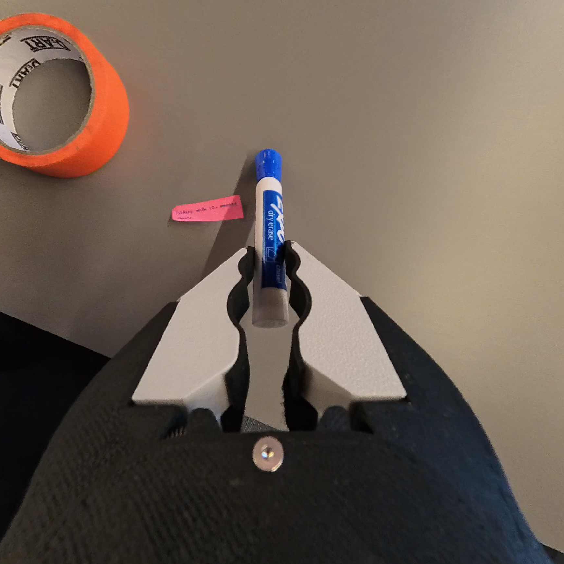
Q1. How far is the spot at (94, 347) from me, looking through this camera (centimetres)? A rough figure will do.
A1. 20 centimetres

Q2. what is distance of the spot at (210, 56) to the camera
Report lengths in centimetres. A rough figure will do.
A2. 18 centimetres

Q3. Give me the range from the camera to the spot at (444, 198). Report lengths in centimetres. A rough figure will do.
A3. 19 centimetres

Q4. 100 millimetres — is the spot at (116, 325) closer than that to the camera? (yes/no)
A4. no

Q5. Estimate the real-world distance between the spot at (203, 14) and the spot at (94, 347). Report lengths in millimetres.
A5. 256 millimetres

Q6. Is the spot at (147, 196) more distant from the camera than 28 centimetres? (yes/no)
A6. no

